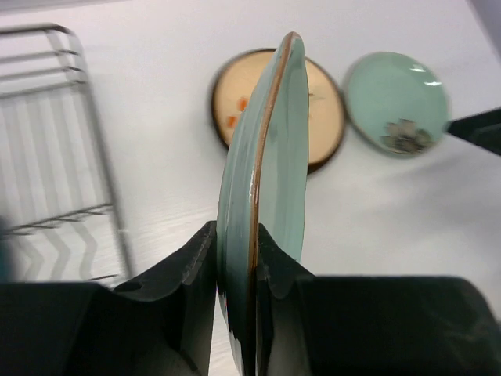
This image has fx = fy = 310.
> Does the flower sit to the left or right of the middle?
Right.
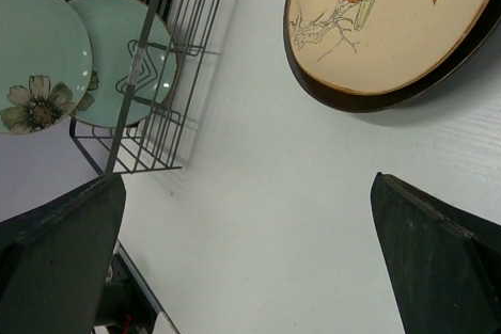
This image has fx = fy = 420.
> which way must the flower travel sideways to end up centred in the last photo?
Right.
